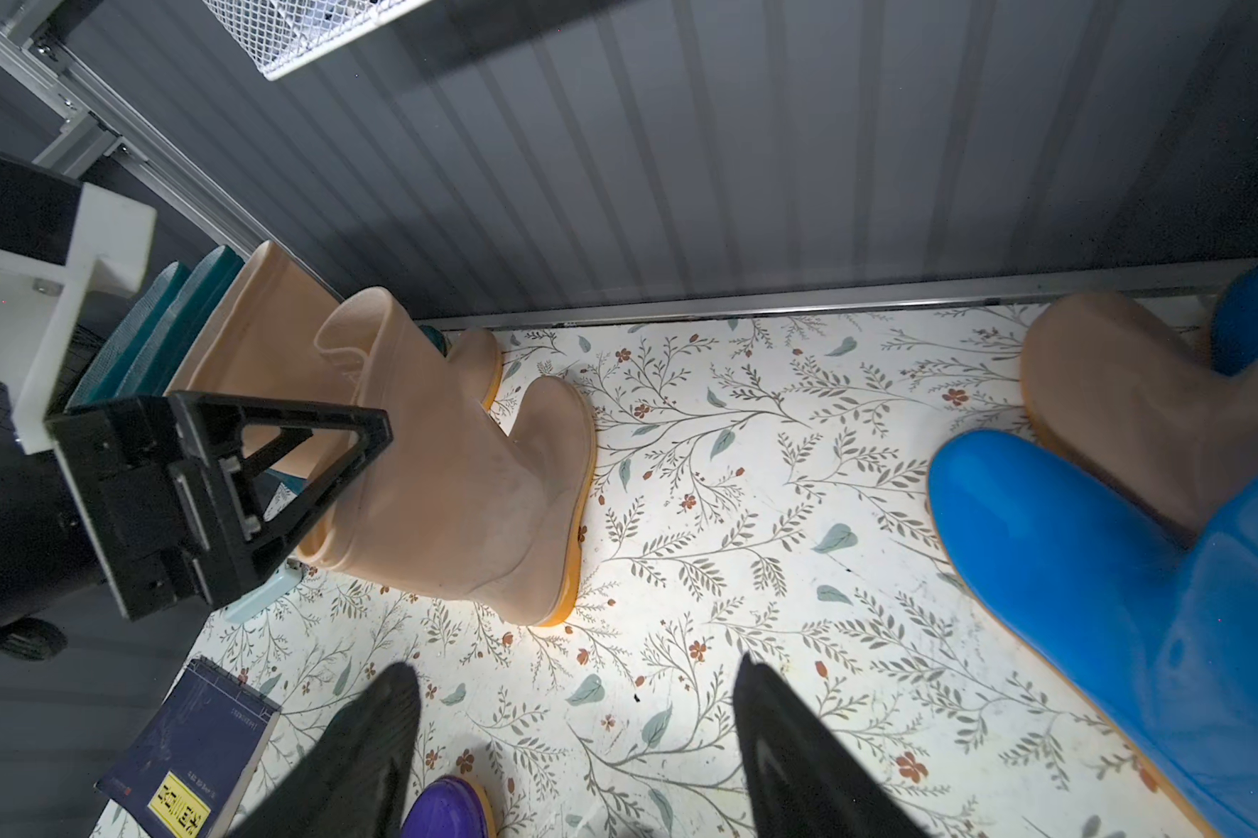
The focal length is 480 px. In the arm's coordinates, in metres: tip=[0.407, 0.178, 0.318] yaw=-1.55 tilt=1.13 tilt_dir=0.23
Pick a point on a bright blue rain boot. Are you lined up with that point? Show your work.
Bright blue rain boot: at (1094, 584)
Going straight down, the gripper lands at: (766, 759)
Gap right in the image ≈ 0.185 m
Gap up in the image ≈ 0.069 m
Image right, in the arm's axes = (cos(yaw), sin(yaw)) = (cos(-1.55), sin(-1.55)) = (0.021, -1.000)
Image up, in the arm's axes = (-sin(yaw), cos(yaw)) = (1.000, 0.021)
Move = gap right × image right + gap up × image up = 0.185 × (0.021, -1.000) + 0.069 × (1.000, 0.021) = (0.073, -0.184) m
Goal = tip + move = (0.407, 0.178) + (0.073, -0.184) = (0.480, -0.006) m
Length of the move = √(0.073² + (-0.184)²) = 0.198 m
Lined up (within 0.02 m)? 0.198 ≥ 0.02, so no
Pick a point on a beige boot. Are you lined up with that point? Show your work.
Beige boot: at (459, 516)
Going straight down, the gripper lands at: (766, 759)
Gap right in the image ≈ -0.145 m
Gap up in the image ≈ 0.116 m
Image right, in the arm's axes = (cos(yaw), sin(yaw)) = (cos(-1.55), sin(-1.55)) = (0.021, -1.000)
Image up, in the arm's axes = (-sin(yaw), cos(yaw)) = (1.000, 0.021)
Move = gap right × image right + gap up × image up = -0.145 × (0.021, -1.000) + 0.116 × (1.000, 0.021) = (0.113, 0.147) m
Goal = tip + move = (0.407, 0.178) + (0.113, 0.147) = (0.520, 0.325) m
Length of the move = √(0.113² + 0.147²) = 0.185 m
Lined up (within 0.02 m)? 0.185 ≥ 0.02, so no
